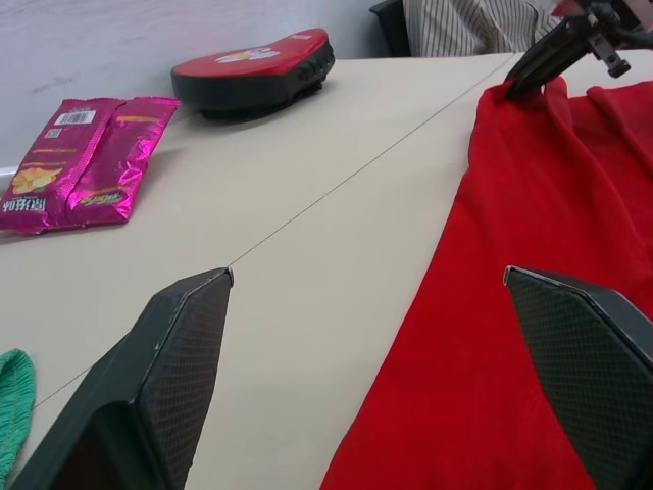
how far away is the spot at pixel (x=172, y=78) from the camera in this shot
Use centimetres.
56.4 centimetres
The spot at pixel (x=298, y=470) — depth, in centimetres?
15.6 centimetres
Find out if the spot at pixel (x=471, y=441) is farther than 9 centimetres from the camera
yes
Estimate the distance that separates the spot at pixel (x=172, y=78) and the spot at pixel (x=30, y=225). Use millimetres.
291 millimetres
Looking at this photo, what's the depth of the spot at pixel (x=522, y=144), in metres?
0.340 metres
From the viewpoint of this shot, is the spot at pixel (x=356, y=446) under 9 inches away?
yes
